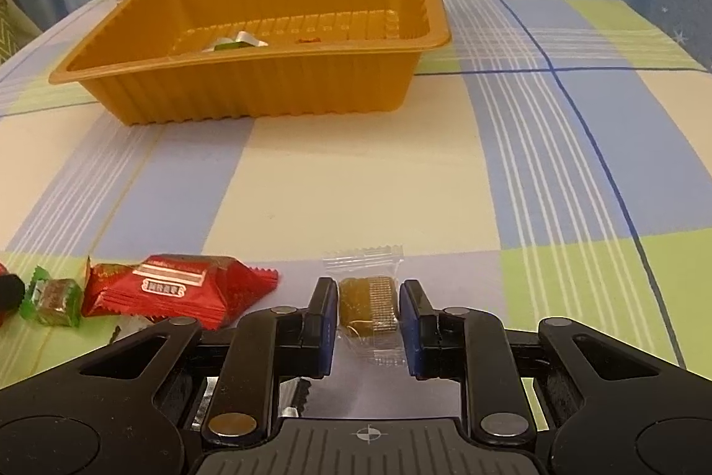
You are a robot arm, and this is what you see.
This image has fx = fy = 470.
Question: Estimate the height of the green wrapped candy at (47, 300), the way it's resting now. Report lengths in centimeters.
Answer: It's 1.6 cm tall.

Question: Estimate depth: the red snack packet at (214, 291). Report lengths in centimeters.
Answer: 15.4 cm from the camera.

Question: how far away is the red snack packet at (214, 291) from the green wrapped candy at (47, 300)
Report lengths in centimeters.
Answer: Roughly 10.9 cm.

